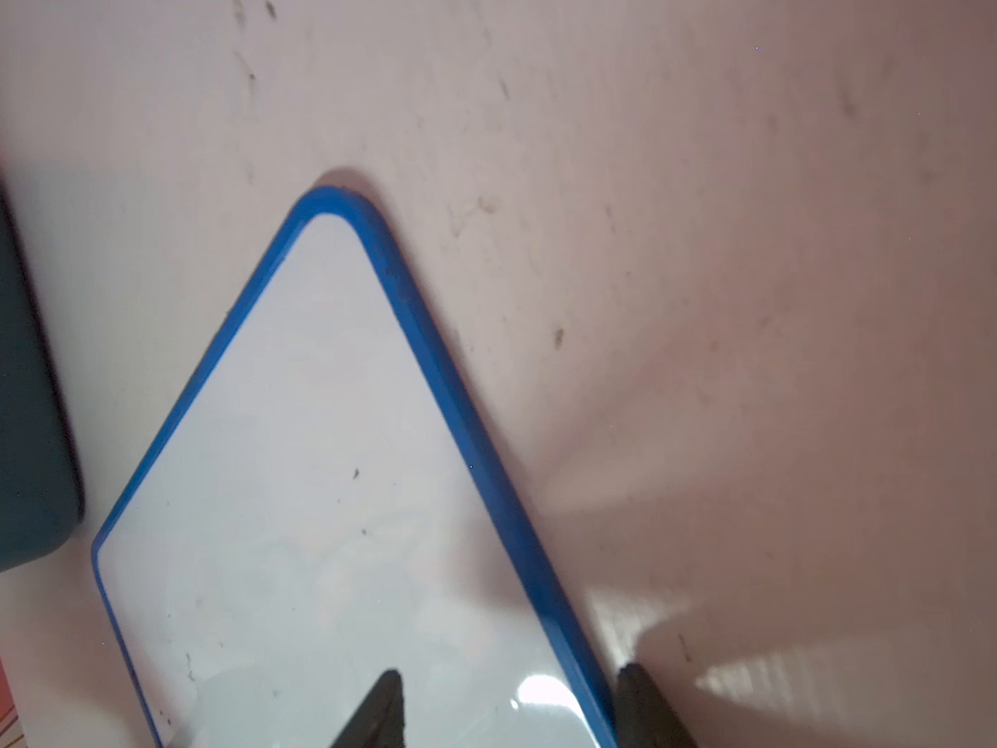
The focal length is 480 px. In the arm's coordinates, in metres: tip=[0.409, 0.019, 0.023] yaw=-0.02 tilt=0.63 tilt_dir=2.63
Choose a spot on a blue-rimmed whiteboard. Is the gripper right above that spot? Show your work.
Blue-rimmed whiteboard: pixel (318, 546)
Spot straight below the gripper: (553, 654)
Error right in the image ~ -0.082 m
Error up in the image ~ 0.005 m
Image right, in the arm's axes = (cos(yaw), sin(yaw)) = (cos(-0.02), sin(-0.02)) = (1.000, -0.020)
Image up, in the arm's axes = (-sin(yaw), cos(yaw)) = (0.020, 1.000)
Move = error right * image right + error up * image up = -0.082 * (1.000, -0.020) + 0.005 * (0.020, 1.000) = (-0.082, 0.007) m
New position = tip + move = (0.409, 0.019) + (-0.082, 0.007) = (0.327, 0.026) m
Distance to move = sqrt((-0.082)**2 + 0.007**2) = 0.082 m
Lined up (within 0.02 m)? 0.082 >= 0.02, so no
